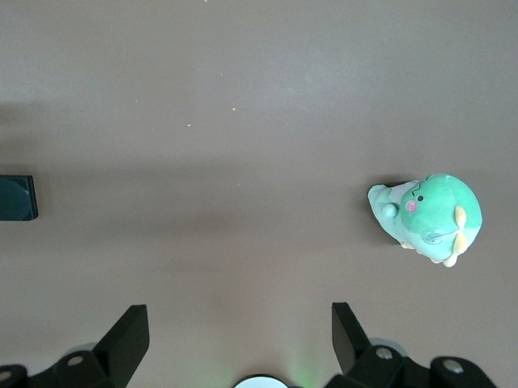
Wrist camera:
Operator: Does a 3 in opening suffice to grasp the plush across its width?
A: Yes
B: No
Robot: B
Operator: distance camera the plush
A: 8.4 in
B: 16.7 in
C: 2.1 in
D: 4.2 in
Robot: B
